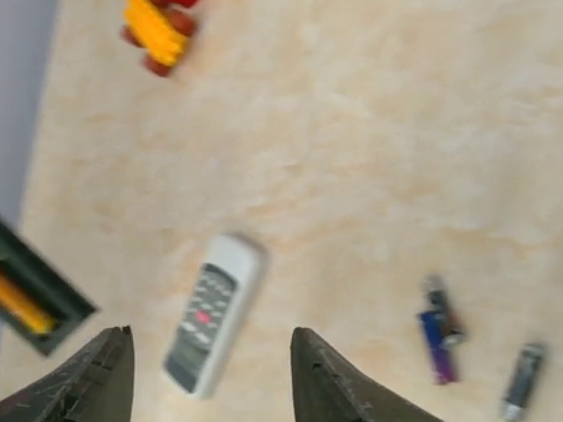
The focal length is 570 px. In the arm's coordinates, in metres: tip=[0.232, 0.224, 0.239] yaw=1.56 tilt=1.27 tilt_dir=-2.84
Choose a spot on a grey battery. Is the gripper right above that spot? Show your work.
Grey battery: pixel (532, 357)
Going straight down, the gripper lands at: (504, 378)
Gap right in the image ≈ 0.018 m
Gap up in the image ≈ 0.009 m
Image right, in the arm's axes = (cos(yaw), sin(yaw)) = (cos(1.56), sin(1.56)) = (0.011, 1.000)
Image up, in the arm's axes = (-sin(yaw), cos(yaw)) = (-1.000, 0.011)
Move = gap right * image right + gap up * image up = 0.018 * (0.011, 1.000) + 0.009 * (-1.000, 0.011) = (-0.009, 0.018) m
New position = tip + move = (0.232, 0.224) + (-0.009, 0.018) = (0.223, 0.242) m
Length of the move = sqrt((-0.009)^2 + 0.018^2) = 0.02012 m
Lined up (within 0.02 m)? 0.02012 >= 0.02, so no
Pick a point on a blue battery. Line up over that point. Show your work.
Blue battery: pixel (428, 318)
Going straight down, the gripper lands at: (504, 378)
Gap right in the image ≈ -0.036 m
Gap up in the image ≈ 0.036 m
Image right, in the arm's axes = (cos(yaw), sin(yaw)) = (cos(1.56), sin(1.56)) = (0.011, 1.000)
Image up, in the arm's axes = (-sin(yaw), cos(yaw)) = (-1.000, 0.011)
Move = gap right * image right + gap up * image up = -0.036 * (0.011, 1.000) + 0.036 * (-1.000, 0.011) = (-0.036, -0.036) m
New position = tip + move = (0.232, 0.224) + (-0.036, -0.036) = (0.196, 0.188) m
Length of the move = sqrt((-0.036)^2 + (-0.036)^2) = 0.051 m
Lined up before moving (within 0.02 m)? 0.051 >= 0.02, so no
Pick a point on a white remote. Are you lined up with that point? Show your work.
White remote: pixel (228, 276)
Going straight down, the gripper lands at: (504, 378)
Gap right in the image ≈ -0.190 m
Gap up in the image ≈ 0.086 m
Image right, in the arm's axes = (cos(yaw), sin(yaw)) = (cos(1.56), sin(1.56)) = (0.011, 1.000)
Image up, in the arm's axes = (-sin(yaw), cos(yaw)) = (-1.000, 0.011)
Move = gap right * image right + gap up * image up = -0.190 * (0.011, 1.000) + 0.086 * (-1.000, 0.011) = (-0.088, -0.189) m
New position = tip + move = (0.232, 0.224) + (-0.088, -0.189) = (0.144, 0.035) m
Length of the move = sqrt((-0.088)^2 + (-0.189)^2) = 0.208 m
Lined up (within 0.02 m)? 0.208 >= 0.02, so no
